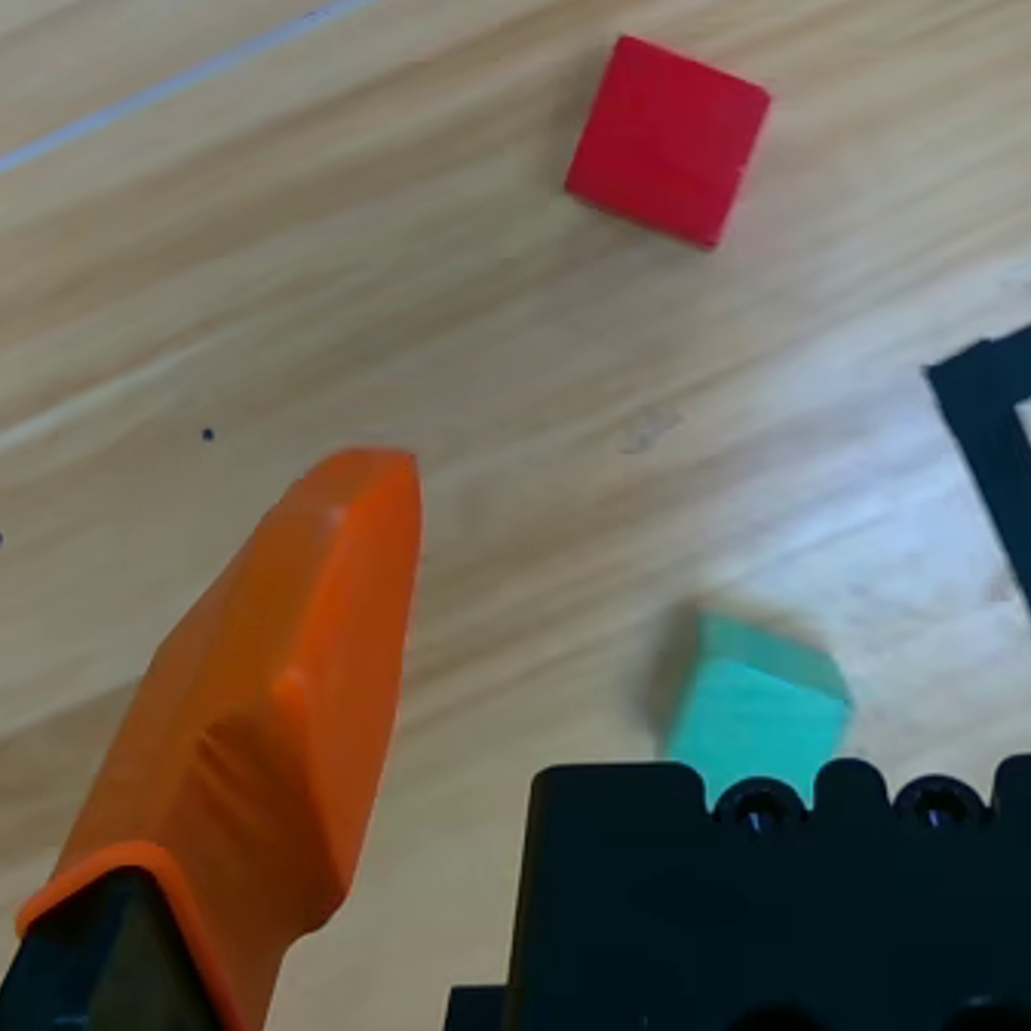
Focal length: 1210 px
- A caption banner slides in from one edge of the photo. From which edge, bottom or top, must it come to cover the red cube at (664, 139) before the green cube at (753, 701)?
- top
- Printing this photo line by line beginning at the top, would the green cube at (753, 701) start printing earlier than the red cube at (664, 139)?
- no
